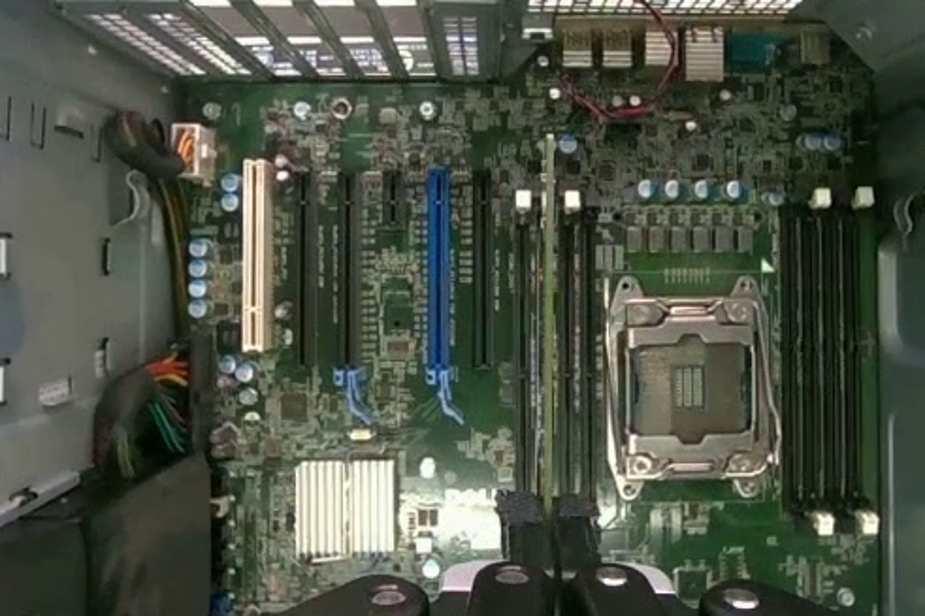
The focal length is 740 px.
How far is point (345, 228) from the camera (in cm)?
33.8
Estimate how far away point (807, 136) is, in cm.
34.7
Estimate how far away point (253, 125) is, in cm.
34.6
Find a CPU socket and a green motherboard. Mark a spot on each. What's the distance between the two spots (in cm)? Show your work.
CPU socket: pixel (692, 415), depth ≈ 34.5 cm
Green motherboard: pixel (462, 226), depth ≈ 34.7 cm
Offset across the image ≈ 13.8 cm
Depth offset = 34.7 - 34.5 = 0.2 cm
Straight-line distance = √(offset across the image² + depth offset²) = √(13.8² + 0.2²) = 13.8 cm
